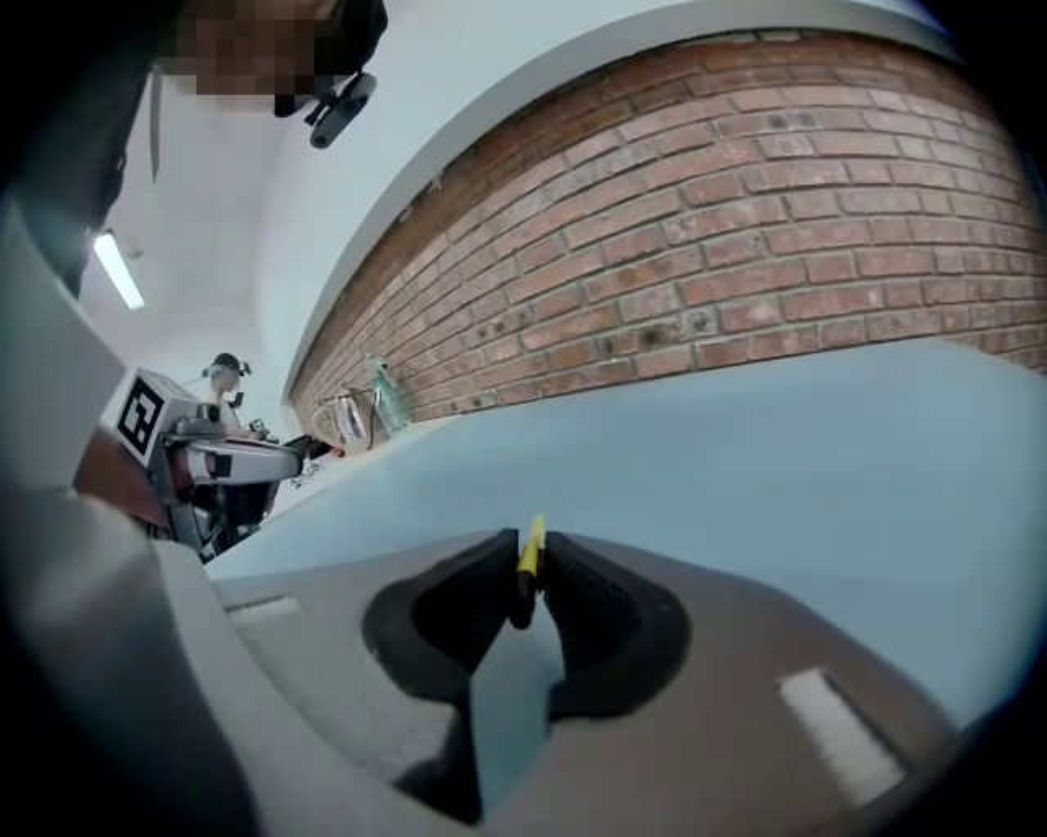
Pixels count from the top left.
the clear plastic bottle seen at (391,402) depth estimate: 85.4 cm
